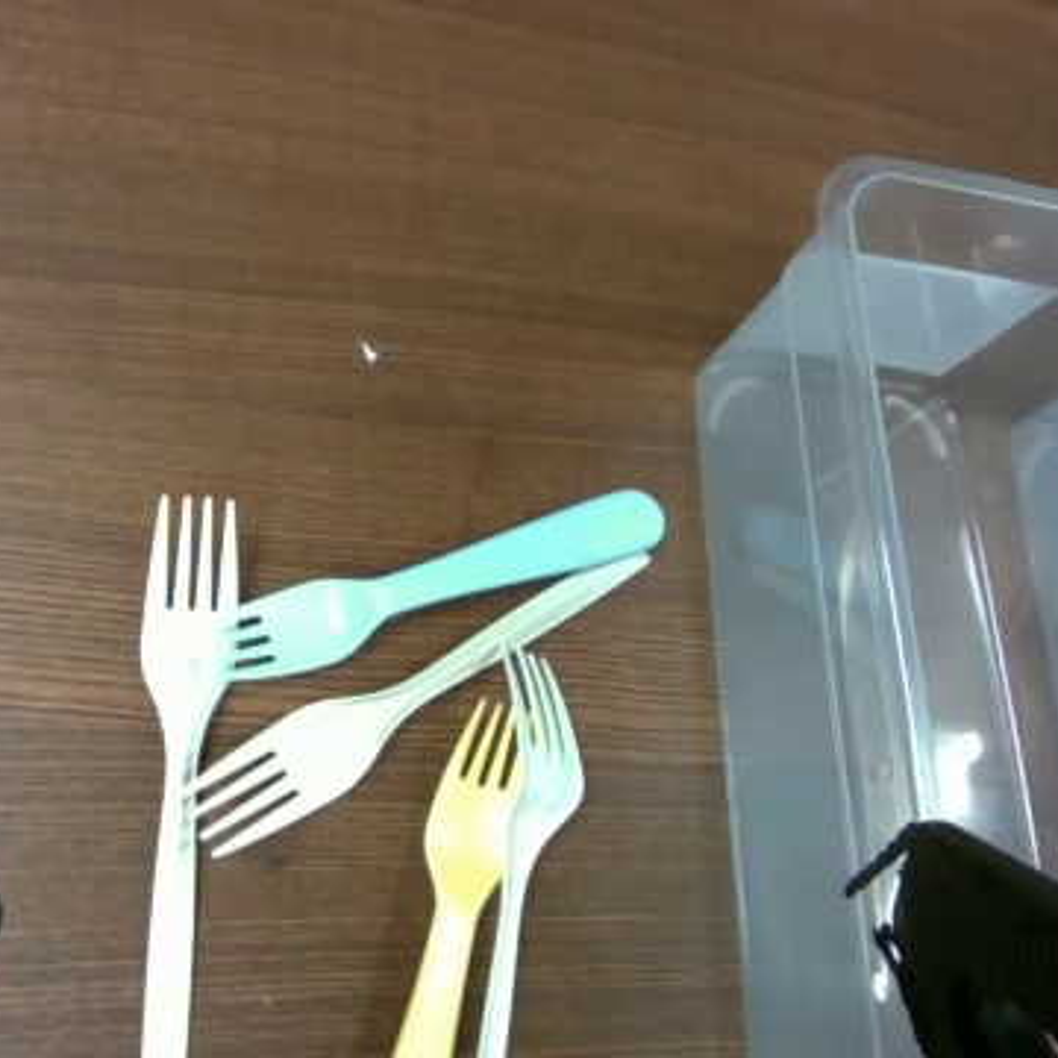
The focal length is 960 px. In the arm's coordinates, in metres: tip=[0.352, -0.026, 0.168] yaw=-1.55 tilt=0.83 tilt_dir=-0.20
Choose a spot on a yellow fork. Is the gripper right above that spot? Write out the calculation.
Yellow fork: at (468, 821)
Spot straight below the gripper: (284, 871)
Gap right in the picture ≈ 0.051 m
Gap up in the picture ≈ 0.014 m
Picture right, in the arm's axes = (cos(yaw), sin(yaw)) = (cos(-1.55), sin(-1.55)) = (0.021, -1.000)
Picture up, in the arm's axes = (-sin(yaw), cos(yaw)) = (1.000, 0.021)
Move = gap right · picture right + gap up · picture up = 0.051 · (0.021, -1.000) + 0.014 · (1.000, 0.021) = (0.015, -0.051) m
Goal = tip + move = (0.352, -0.026) + (0.015, -0.051) = (0.367, -0.077) m
Length of the move = √(0.015² + (-0.051)²) = 0.053 m
Lined up (within 0.02 m)? 0.053 ≥ 0.02, so no
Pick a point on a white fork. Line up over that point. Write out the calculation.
White fork: at (183, 645)
Spot straight below the gripper: (284, 871)
Gap right in the picture ≈ -0.033 m
Gap up in the picture ≈ 0.061 m
Picture right, in the arm's axes = (cos(yaw), sin(yaw)) = (cos(-1.55), sin(-1.55)) = (0.021, -1.000)
Picture up, in the arm's axes = (-sin(yaw), cos(yaw)) = (1.000, 0.021)
Move = gap right · picture right + gap up · picture up = -0.033 · (0.021, -1.000) + 0.061 · (1.000, 0.021) = (0.060, 0.034) m
Goal = tip + move = (0.352, -0.026) + (0.060, 0.034) = (0.412, 0.008) m
Length of the move = √(0.060² + 0.034²) = 0.069 m
Lined up before moving (within 0.02 m)? 0.069 ≥ 0.02, so no
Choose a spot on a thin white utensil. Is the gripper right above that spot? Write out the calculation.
Thin white utensil: at (292, 768)
Spot straight below the gripper: (284, 871)
Gap right in the picture ≈ 0.001 m
Gap up in the picture ≈ 0.027 m
Picture right, in the arm's axes = (cos(yaw), sin(yaw)) = (cos(-1.55), sin(-1.55)) = (0.021, -1.000)
Picture up, in the arm's axes = (-sin(yaw), cos(yaw)) = (1.000, 0.021)
Move = gap right · picture right + gap up · picture up = 0.001 · (0.021, -1.000) + 0.027 · (1.000, 0.021) = (0.027, 0.000) m
Goal = tip + move = (0.352, -0.026) + (0.027, 0.000) = (0.379, -0.026) m
Length of the move = √(0.027² + 0.000²) = 0.027 m
Lined up (within 0.02 m)? 0.027 ≥ 0.02, so no
